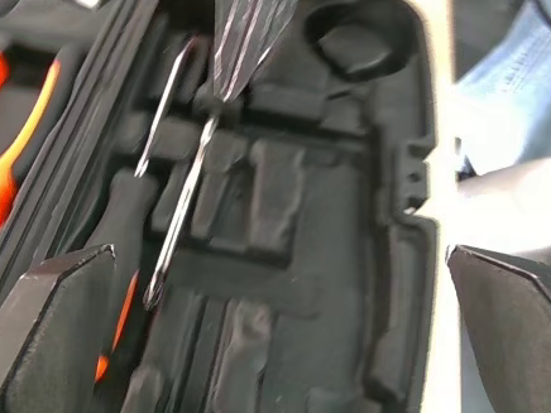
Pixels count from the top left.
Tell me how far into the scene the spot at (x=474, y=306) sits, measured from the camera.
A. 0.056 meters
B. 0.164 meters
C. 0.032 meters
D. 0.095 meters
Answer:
D.
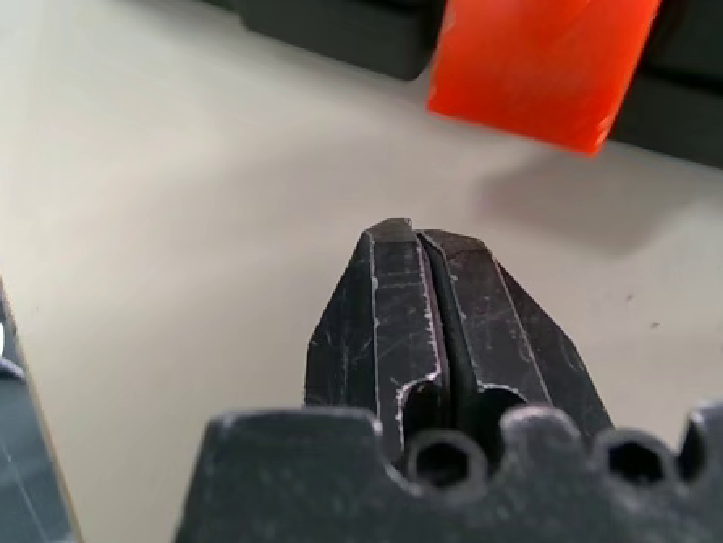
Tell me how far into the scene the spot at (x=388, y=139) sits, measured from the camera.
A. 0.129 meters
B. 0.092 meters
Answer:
A.
